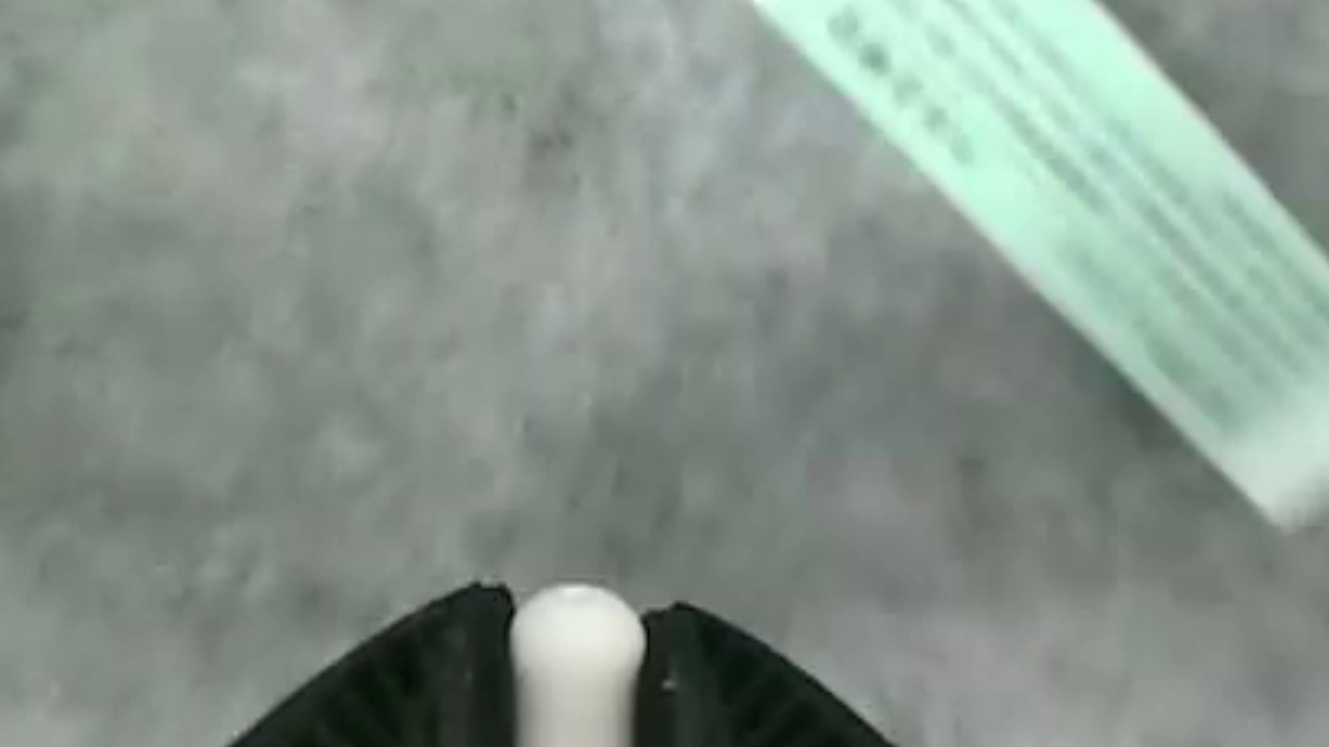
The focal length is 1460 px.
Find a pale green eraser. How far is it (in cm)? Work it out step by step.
Pixel: (1151, 209)
Opposite edges: (1020, 272), (1188, 105)
Size in the image = √((1188 − 1020)² + (272 − 105)²) = 237 px
Actual size ≈ 1.7 cm
Distance from the camera = focal length × actual size ÷ size in the image = 1460 × 1.7 ÷ 237 = 10.5 cm
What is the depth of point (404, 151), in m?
0.118
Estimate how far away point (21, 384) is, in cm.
12.7
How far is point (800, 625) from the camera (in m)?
0.135
